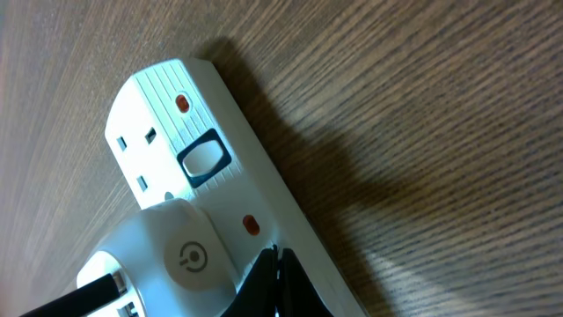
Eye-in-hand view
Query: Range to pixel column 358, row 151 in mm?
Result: 97 mm or so.
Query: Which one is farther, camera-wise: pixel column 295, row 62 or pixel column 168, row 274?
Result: That's pixel column 295, row 62.
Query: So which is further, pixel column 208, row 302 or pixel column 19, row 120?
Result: Pixel column 19, row 120, by depth.
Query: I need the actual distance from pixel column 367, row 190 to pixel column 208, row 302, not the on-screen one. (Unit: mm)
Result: Approximately 62 mm.
